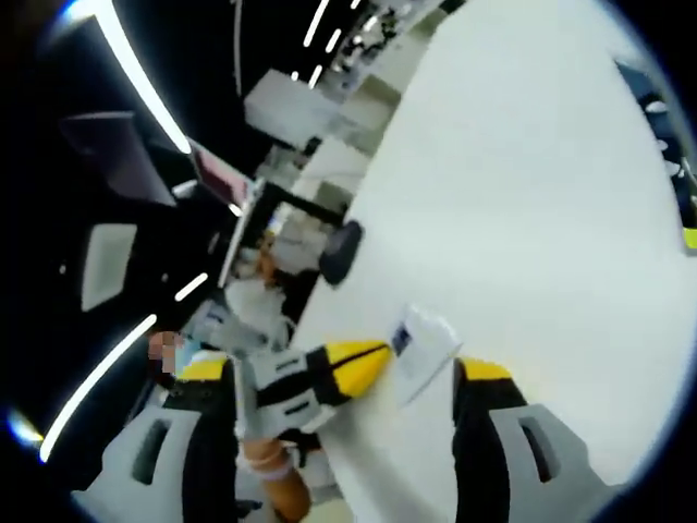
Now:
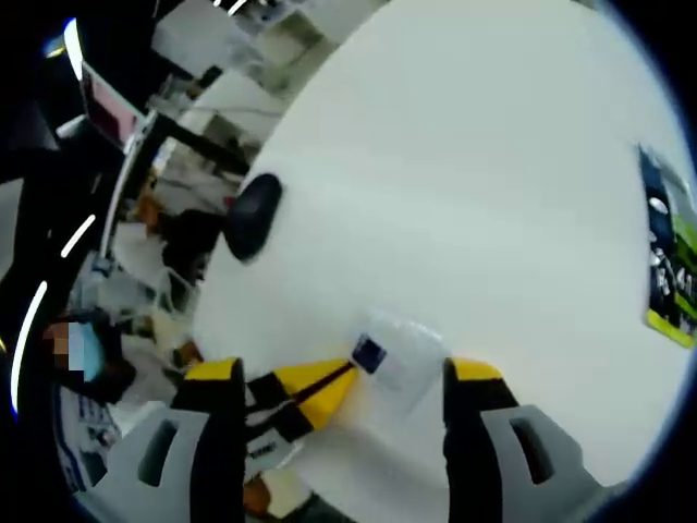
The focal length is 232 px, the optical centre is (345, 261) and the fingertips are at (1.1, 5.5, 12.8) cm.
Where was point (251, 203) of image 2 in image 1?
[337, 242]
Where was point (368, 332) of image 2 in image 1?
[404, 322]
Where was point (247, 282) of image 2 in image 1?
[335, 303]
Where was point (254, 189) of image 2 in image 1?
[339, 232]
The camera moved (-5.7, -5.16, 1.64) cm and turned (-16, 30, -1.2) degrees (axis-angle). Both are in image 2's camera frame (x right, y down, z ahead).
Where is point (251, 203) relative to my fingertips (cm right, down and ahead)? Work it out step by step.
Same point in image 1: (337, 242)
Lens distortion: too large to triangulate
Depth ≈ 25.6 cm
Right of the camera ≈ -11.4 cm
Down from the camera ≈ -7.0 cm
Offset = (right, down, depth) − fingertips = (-11.4, -7.0, 25.6) − (1.1, 5.5, 12.8) = (-12.5, -12.5, 12.8) cm
Is that point where the fingertips would close? no
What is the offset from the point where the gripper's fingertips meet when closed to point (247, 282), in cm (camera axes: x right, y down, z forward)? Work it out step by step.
Same point in image 1: (335, 303)
Lens distortion: too large to triangulate
Depth ≈ 25.2 cm
Right of the camera ≈ -11.4 cm
Down from the camera ≈ 2.5 cm
Offset = (right, down, depth) − fingertips = (-11.4, 2.5, 25.2) − (1.1, 5.5, 12.8) = (-12.5, -3.0, 12.4) cm
Is that point where the fingertips would close? no
